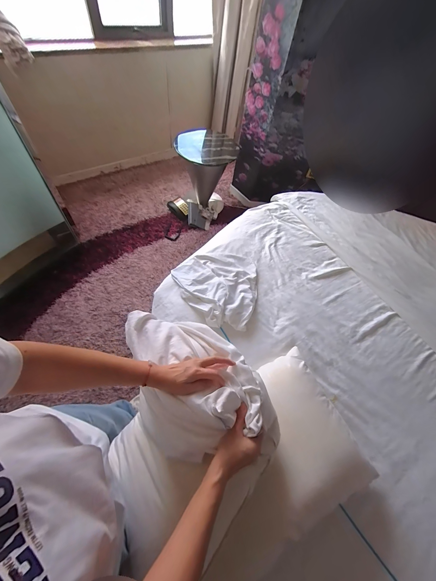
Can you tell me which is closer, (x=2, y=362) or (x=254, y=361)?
(x=2, y=362)

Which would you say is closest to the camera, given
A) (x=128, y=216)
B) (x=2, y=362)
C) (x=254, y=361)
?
(x=2, y=362)

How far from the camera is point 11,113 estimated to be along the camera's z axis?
6.214 ft

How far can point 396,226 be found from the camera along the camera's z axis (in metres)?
1.432

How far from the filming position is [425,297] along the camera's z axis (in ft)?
3.656

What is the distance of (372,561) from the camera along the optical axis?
64.2 centimetres

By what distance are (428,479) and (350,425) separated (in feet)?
0.883

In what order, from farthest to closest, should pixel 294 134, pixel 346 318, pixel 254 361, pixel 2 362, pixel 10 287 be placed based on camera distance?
pixel 294 134 > pixel 10 287 > pixel 346 318 > pixel 254 361 > pixel 2 362

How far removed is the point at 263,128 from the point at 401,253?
47.28 inches

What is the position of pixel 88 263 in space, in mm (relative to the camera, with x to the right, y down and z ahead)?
(-925, -190, 1659)

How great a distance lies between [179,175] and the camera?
2.268 m

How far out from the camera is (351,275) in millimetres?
1188

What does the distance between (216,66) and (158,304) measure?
2093mm

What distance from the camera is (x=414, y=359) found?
972 mm

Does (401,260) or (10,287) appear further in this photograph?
(10,287)

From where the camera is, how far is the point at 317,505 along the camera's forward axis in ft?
1.905

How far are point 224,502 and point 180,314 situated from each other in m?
0.635

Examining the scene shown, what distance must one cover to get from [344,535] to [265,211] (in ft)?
4.518

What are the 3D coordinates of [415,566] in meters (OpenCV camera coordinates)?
(0.554, 0.776, 0.654)

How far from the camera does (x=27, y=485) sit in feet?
0.702

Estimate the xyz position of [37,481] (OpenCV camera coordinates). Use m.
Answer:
(-0.174, 0.185, 0.225)

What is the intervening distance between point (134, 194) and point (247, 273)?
60.27 inches

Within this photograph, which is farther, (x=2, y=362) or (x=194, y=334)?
(x=194, y=334)
